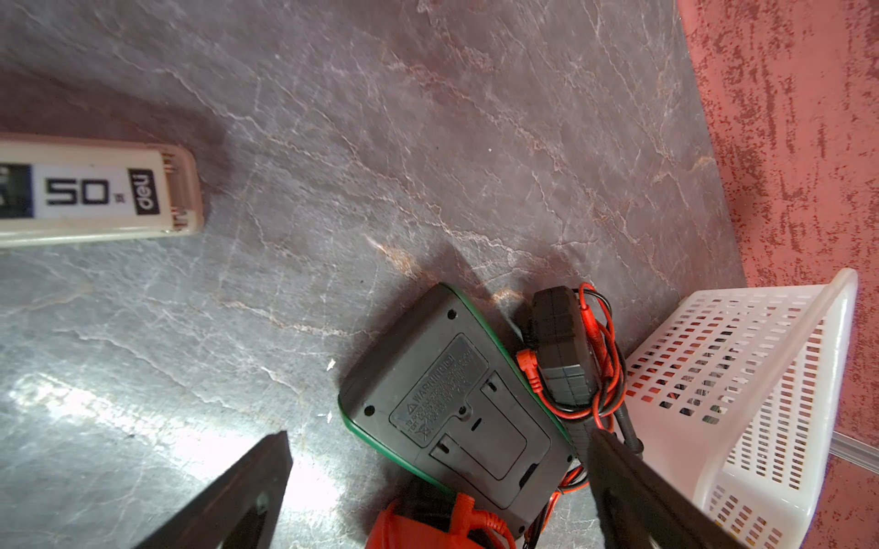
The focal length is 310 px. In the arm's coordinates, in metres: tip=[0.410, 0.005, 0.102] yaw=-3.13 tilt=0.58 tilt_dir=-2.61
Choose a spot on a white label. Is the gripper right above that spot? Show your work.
White label: at (80, 191)
Where the gripper would land: (358, 341)
Gap right in the picture ≈ -0.084 m
Gap up in the picture ≈ 0.073 m
Picture right, in the arm's axes = (cos(yaw), sin(yaw)) = (cos(-3.13), sin(-3.13)) = (-1.000, -0.012)
Picture up, in the arm's axes = (-sin(yaw), cos(yaw)) = (0.012, -1.000)
Move = gap right · picture right + gap up · picture up = -0.084 · (-1.000, -0.012) + 0.073 · (0.012, -1.000) = (0.085, -0.072) m
Target = tip + move = (0.410, 0.005) + (0.085, -0.072) = (0.495, -0.067) m
Distance to move = √(0.085² + (-0.072)²) = 0.111 m
Lined up (within 0.02 m)? 0.111 ≥ 0.02, so no
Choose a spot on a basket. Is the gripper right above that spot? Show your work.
Basket: at (737, 370)
Where the gripper would land: (358, 341)
Gap right in the picture ≈ 0.252 m
Gap up in the picture ≈ -0.042 m
Picture right, in the arm's axes = (cos(yaw), sin(yaw)) = (cos(-3.13), sin(-3.13)) = (-1.000, -0.012)
Picture up, in the arm's axes = (-sin(yaw), cos(yaw)) = (0.012, -1.000)
Move = gap right · picture right + gap up · picture up = 0.252 · (-1.000, -0.012) + (-0.042) · (0.012, -1.000) = (-0.253, 0.039) m
Target = tip + move = (0.410, 0.005) + (-0.253, 0.039) = (0.157, 0.044) m
Distance to move = √((-0.253)² + 0.039²) = 0.256 m
Lined up (within 0.02 m)? 0.256 ≥ 0.02, so no
